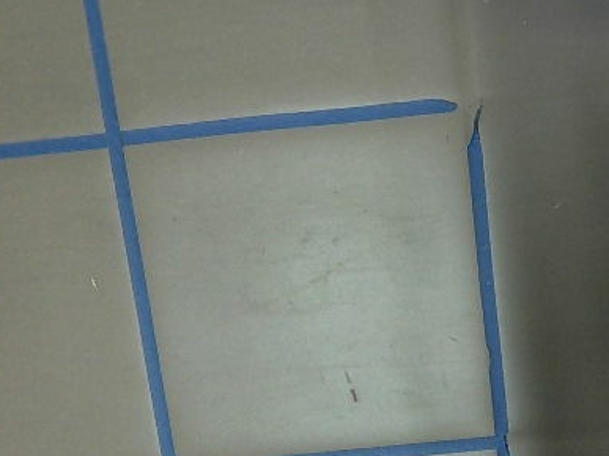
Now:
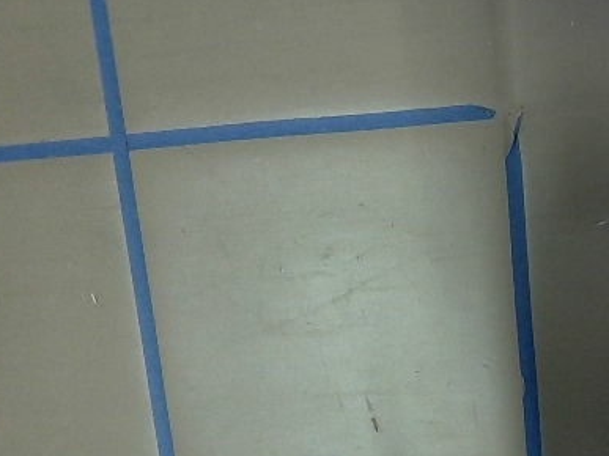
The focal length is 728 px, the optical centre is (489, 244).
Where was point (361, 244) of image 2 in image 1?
[337, 229]
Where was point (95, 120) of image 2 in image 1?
[91, 118]
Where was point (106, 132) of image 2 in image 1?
[101, 130]
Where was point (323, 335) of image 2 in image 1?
[304, 314]
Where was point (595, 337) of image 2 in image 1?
[554, 311]
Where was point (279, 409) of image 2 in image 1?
[265, 383]
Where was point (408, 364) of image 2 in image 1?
[382, 338]
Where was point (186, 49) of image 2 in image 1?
[173, 53]
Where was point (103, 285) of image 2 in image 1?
[101, 270]
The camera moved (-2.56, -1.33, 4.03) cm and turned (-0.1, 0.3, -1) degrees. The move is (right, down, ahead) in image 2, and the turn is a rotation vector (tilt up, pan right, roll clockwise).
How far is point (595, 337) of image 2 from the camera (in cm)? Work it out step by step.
Same point in image 1: (554, 311)
Lens distortion: small
Corrected for the turn = (554, 311) rotated by (0.1, -0.3, 1) degrees = (549, 311)
Shift in x = 549 − 595 = -46 px
Pixels from centre = 549 − 489 = 60 px
Depth = (focal length × move right − pixels from centre × move ahead) ÷ shift = (728 × (-2.56) − 60 × 4.03) ÷ (-46) = (-1863.68 − 241.8) ÷ (-46) = -2105.48 ÷ (-46) = 45.8 cm
